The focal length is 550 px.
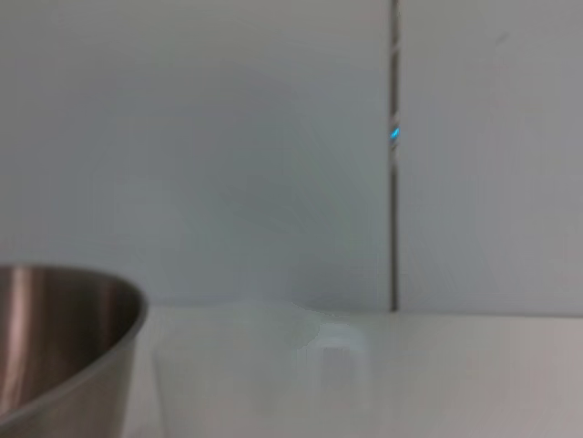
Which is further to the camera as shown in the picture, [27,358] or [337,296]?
[337,296]

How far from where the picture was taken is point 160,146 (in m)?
0.491

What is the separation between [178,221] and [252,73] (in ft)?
0.487

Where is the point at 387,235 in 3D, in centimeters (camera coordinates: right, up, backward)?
(7.5, -1.3, -46.2)

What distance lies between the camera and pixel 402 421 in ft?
0.991

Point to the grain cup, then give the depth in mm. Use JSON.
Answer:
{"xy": [246, 364], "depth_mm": 380}

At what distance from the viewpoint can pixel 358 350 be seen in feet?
1.303

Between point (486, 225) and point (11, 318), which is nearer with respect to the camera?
point (11, 318)

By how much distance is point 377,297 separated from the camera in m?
0.475

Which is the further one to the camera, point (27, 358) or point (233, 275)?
point (233, 275)

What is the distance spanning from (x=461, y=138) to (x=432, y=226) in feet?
0.243

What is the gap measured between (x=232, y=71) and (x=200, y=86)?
0.031 meters

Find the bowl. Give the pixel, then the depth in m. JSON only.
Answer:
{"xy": [56, 347], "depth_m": 0.272}

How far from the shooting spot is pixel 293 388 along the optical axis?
0.342 meters

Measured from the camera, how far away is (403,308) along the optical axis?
18.55 inches

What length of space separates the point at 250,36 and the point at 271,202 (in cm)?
13.8

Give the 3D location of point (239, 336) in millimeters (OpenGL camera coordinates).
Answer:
(-46, -90, -431)

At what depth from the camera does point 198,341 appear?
423mm

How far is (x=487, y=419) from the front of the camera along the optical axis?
301 millimetres
